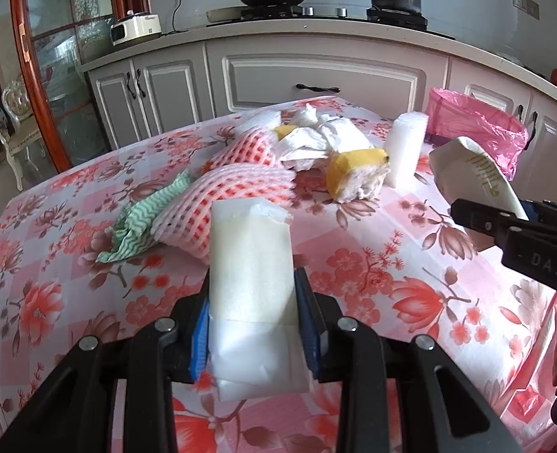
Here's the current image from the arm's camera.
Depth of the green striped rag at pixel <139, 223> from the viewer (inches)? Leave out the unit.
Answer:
8.0
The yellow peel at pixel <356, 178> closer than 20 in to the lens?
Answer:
yes
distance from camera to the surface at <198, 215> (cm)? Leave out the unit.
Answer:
17.8
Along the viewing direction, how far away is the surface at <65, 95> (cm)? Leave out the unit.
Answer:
93.4
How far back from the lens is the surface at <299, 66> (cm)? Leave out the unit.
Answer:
64.2
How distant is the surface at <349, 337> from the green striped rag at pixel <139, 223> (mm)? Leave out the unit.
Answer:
195
